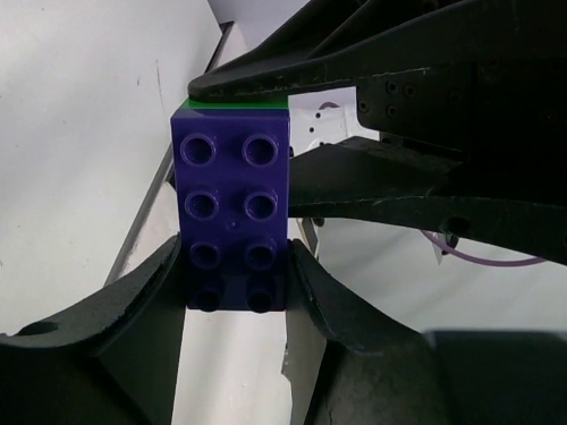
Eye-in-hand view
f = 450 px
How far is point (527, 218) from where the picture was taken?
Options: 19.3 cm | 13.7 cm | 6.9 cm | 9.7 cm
13.7 cm
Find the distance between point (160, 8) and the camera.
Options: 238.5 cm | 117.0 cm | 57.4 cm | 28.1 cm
57.4 cm
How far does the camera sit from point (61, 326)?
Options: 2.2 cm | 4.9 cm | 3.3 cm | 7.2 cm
7.2 cm
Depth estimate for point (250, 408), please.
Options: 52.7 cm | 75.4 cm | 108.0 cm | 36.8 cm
75.4 cm
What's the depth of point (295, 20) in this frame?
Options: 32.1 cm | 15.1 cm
15.1 cm
